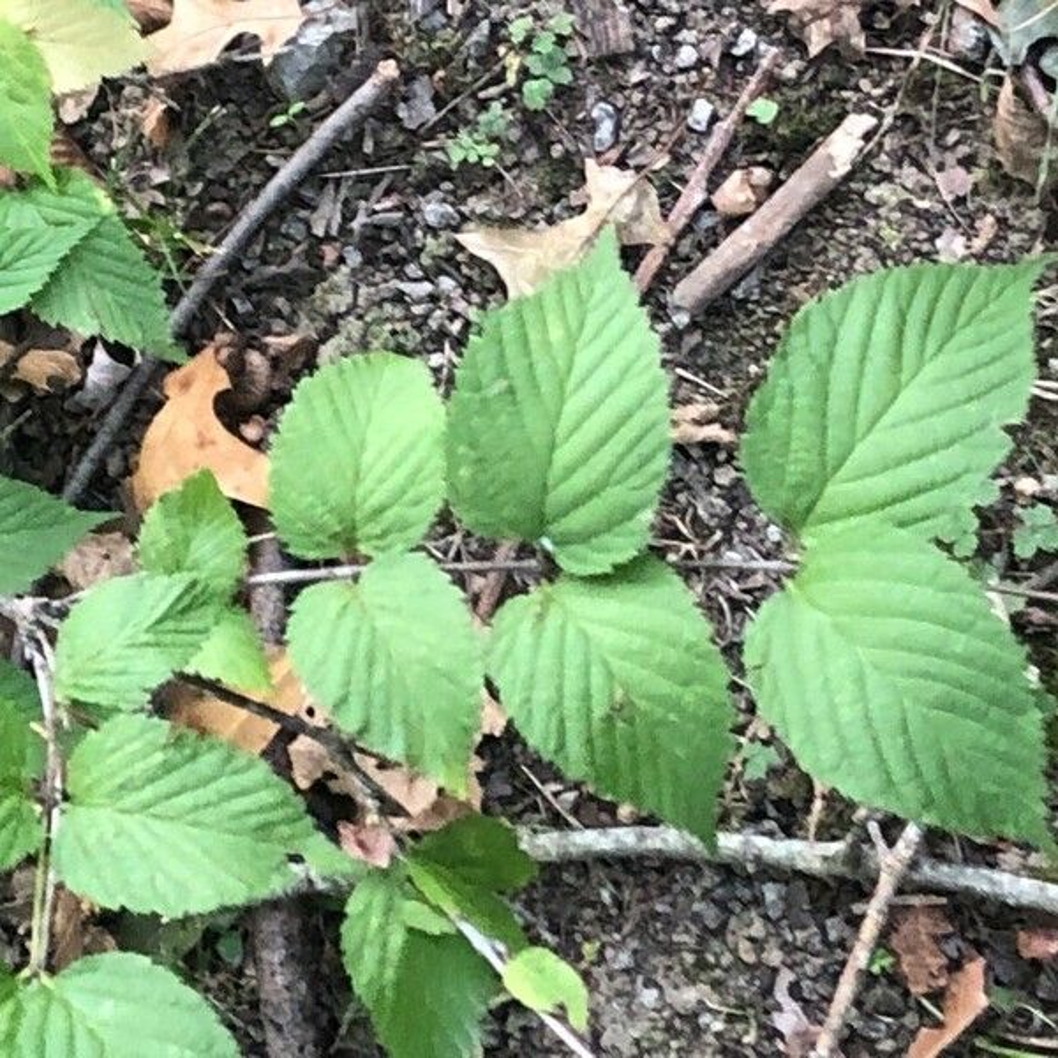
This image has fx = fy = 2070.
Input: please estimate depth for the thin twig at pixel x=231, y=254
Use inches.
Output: I'd estimate 21.5 inches.
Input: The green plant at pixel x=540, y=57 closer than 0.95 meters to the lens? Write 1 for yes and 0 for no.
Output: 1
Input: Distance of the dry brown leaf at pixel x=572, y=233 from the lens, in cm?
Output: It's roughly 53.4 centimeters from the lens.
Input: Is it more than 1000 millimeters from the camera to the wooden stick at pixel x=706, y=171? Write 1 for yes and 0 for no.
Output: 0
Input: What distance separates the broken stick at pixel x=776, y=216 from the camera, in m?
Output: I'd say 0.526 meters.
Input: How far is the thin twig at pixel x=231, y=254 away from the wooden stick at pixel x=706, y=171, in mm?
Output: About 126 millimeters.
